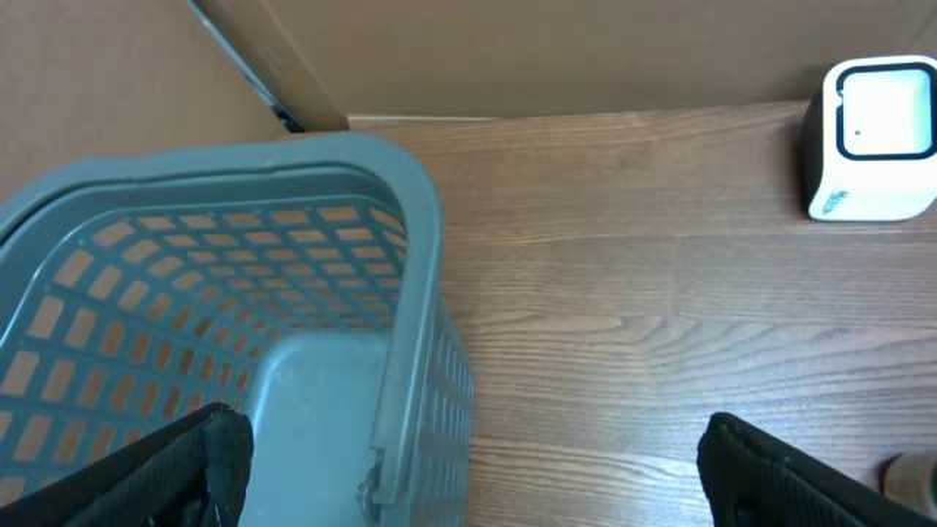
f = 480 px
1. How far ahead of the fingertips, along the approach axis, is the grey basket seen at (213, 284)? Tell me briefly.
282 mm from the fingertips.
2. is the grey basket seen at (213, 284) on the gripper's right side
(yes/no)
no
